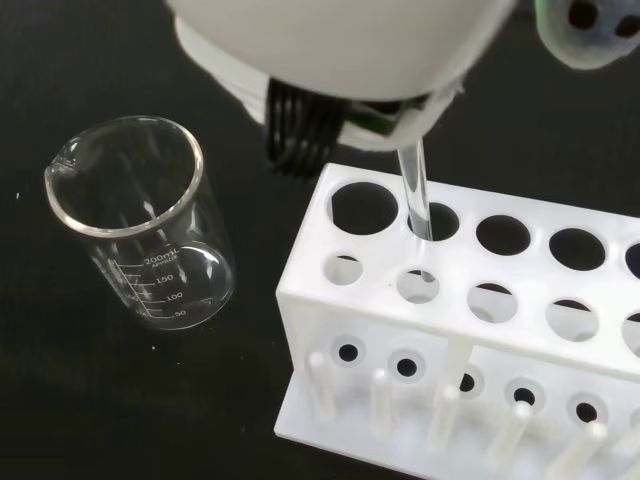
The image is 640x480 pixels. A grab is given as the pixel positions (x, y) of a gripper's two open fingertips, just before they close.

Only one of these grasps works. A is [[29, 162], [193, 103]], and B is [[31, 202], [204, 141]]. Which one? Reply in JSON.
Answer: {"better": "B", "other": "misses"}

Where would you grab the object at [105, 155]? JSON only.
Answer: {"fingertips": [[50, 249], [230, 171]]}

